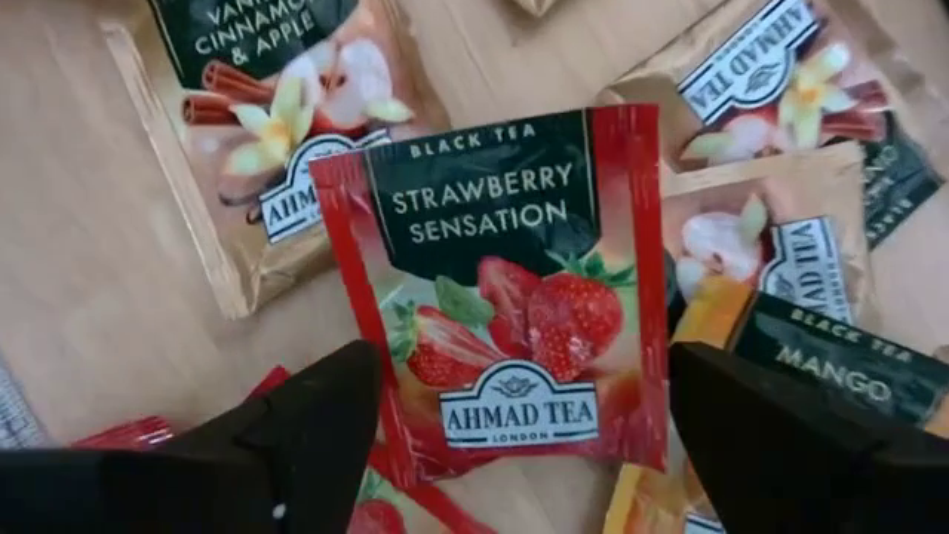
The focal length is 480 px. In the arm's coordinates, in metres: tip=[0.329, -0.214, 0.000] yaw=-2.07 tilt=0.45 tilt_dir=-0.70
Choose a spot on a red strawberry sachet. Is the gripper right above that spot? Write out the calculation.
Red strawberry sachet: pixel (504, 297)
Going straight down, the gripper lands at: (522, 352)
Offset right in the picture ≈ -0.007 m
Offset up in the picture ≈ 0.012 m
Picture right, in the arm's axes = (cos(yaw), sin(yaw)) = (cos(-2.07), sin(-2.07)) = (-0.479, -0.878)
Picture up, in the arm's axes = (-sin(yaw), cos(yaw)) = (0.878, -0.479)
Move = offset right * picture right + offset up * picture up = -0.007 * (-0.479, -0.878) + 0.012 * (0.878, -0.479) = (0.014, 0.000) m
New position = tip + move = (0.329, -0.214) + (0.014, 0.000) = (0.343, -0.214) m
Length of the move = sqrt(0.014^2 + 0.000^2) = 0.014 m
Lined up (within 0.02 m)? 0.014 < 0.02, so yes
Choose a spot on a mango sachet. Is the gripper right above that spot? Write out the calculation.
Mango sachet: pixel (831, 364)
Going straight down, the gripper lands at: (522, 352)
Offset right in the picture ≈ 0.072 m
Offset up in the picture ≈ -0.003 m
Picture right, in the arm's axes = (cos(yaw), sin(yaw)) = (cos(-2.07), sin(-2.07)) = (-0.479, -0.878)
Picture up, in the arm's axes = (-sin(yaw), cos(yaw)) = (0.878, -0.479)
Move = offset right * picture right + offset up * picture up = 0.072 * (-0.479, -0.878) + (-0.003) * (0.878, -0.479) = (-0.037, -0.062) m
New position = tip + move = (0.329, -0.214) + (-0.037, -0.062) = (0.292, -0.276) m
Length of the move = sqrt((-0.037)^2 + (-0.062)^2) = 0.072 m
Lined up (within 0.02 m)? 0.072 >= 0.02, so no
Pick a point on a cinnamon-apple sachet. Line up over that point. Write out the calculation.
Cinnamon-apple sachet: pixel (267, 120)
Going straight down, the gripper lands at: (522, 352)
Offset right in the picture ≈ -0.057 m
Offset up in the picture ≈ 0.051 m
Picture right, in the arm's axes = (cos(yaw), sin(yaw)) = (cos(-2.07), sin(-2.07)) = (-0.479, -0.878)
Picture up, in the arm's axes = (-sin(yaw), cos(yaw)) = (0.878, -0.479)
Move = offset right * picture right + offset up * picture up = -0.057 * (-0.479, -0.878) + 0.051 * (0.878, -0.479) = (0.072, 0.026) m
New position = tip + move = (0.329, -0.214) + (0.072, 0.026) = (0.401, -0.188) m
Length of the move = sqrt(0.072^2 + 0.026^2) = 0.077 m
Lined up before the move (within 0.02 m)? 0.077 >= 0.02, so no
